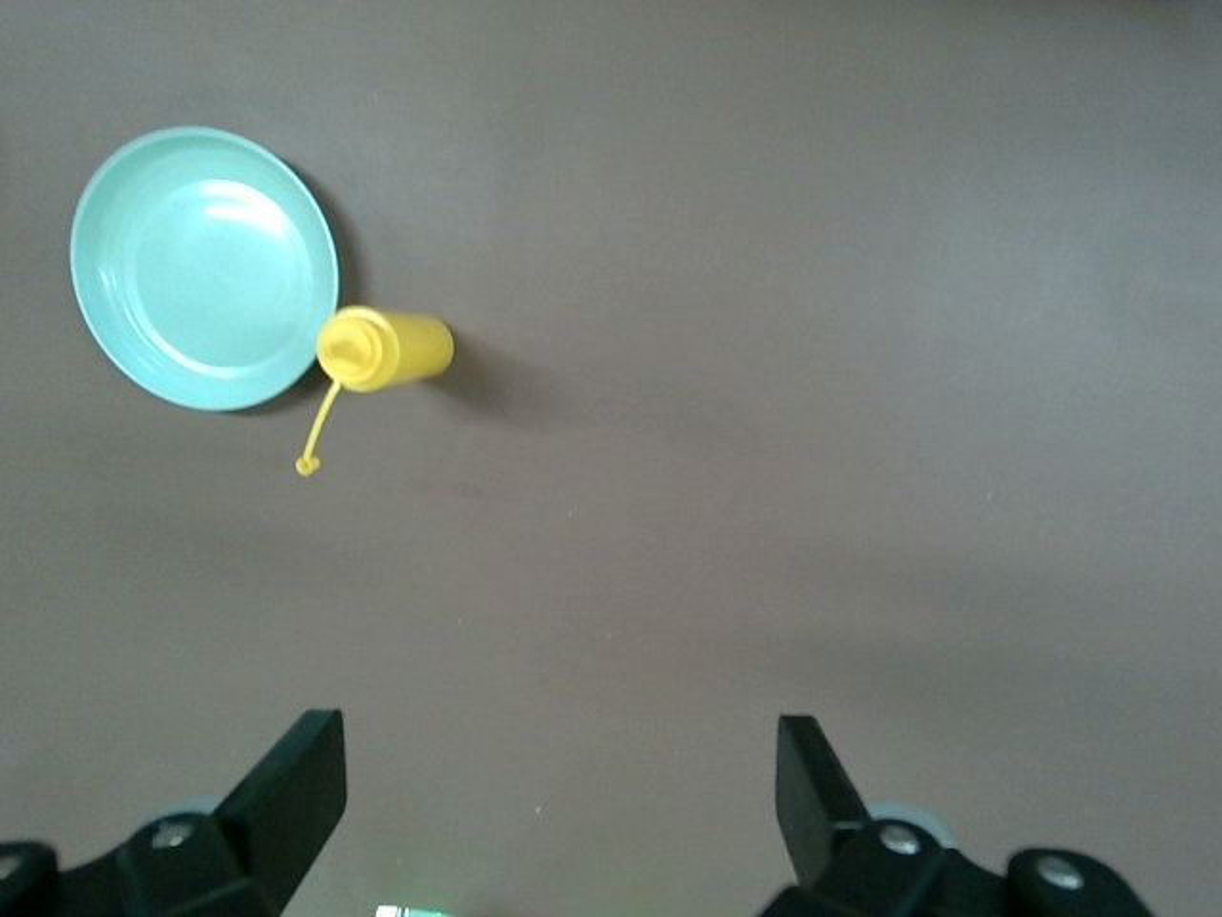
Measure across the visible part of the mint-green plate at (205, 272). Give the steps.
Actual span: about 19.8 cm
Edge pixels: (150, 390), (254, 144)
Span in pixels = sqrt((254 - 150)^2 + (390 - 144)^2) = 267 px
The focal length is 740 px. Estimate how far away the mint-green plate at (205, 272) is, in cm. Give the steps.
Distance = focal length * actual span / span in pixels = 740 * 19.8 / 267 = 54.9 cm
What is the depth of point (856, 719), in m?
0.600
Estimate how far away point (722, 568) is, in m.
0.581
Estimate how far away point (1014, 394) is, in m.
0.548
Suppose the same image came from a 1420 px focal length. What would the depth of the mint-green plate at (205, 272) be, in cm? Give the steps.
Distance = focal length * actual span / span in pixels = 1420 * 19.8 / 267 = 105.3 cm
